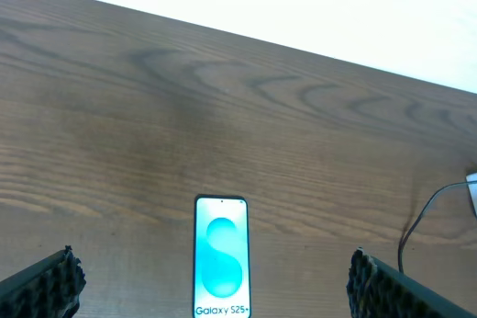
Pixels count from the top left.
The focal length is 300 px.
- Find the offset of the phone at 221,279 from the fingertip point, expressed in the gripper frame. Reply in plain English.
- Seen from the gripper's frame, the fingertips reach the phone at 221,279 by moving 0.1 inches right, 9.1 inches down and 8.4 inches forward.
